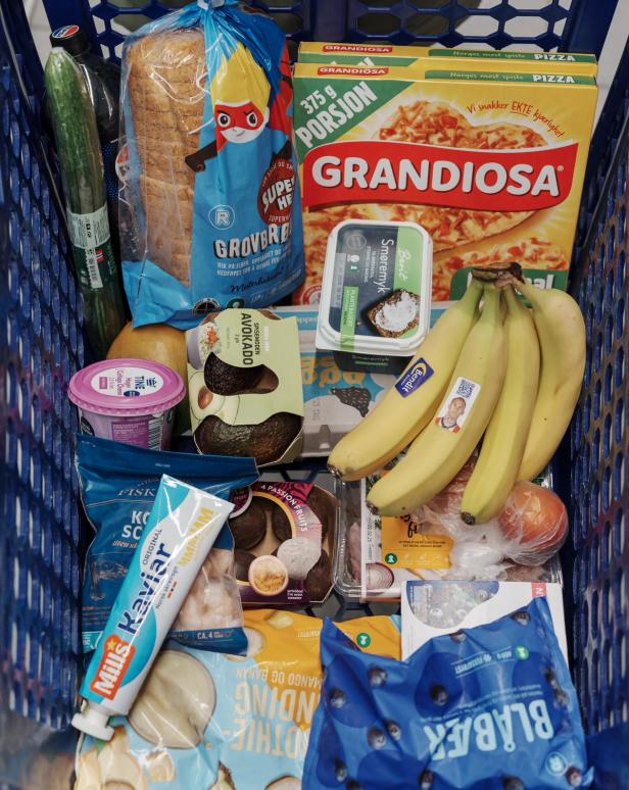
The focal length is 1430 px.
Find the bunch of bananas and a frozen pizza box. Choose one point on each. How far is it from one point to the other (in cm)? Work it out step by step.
Bunch of bananas: at (474, 399), depth: about 97.2 cm
Frozen pizza box: at (445, 163), depth: about 105.3 cm
Difference across the image: about 17.3 cm
Depth difference = 105.3 - 97.2 = 8.1 cm
Total distance = sqrt(difference across the image^2 + depth difference^2) = sqrt(17.3^2 + 8.1^2) = 19.1 cm
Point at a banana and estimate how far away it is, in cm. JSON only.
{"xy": [505, 420], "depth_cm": 98.7}
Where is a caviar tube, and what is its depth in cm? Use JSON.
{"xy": [148, 599], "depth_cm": 94.9}
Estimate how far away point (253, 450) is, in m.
1.005
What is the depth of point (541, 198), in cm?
106.0
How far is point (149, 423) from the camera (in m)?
0.983
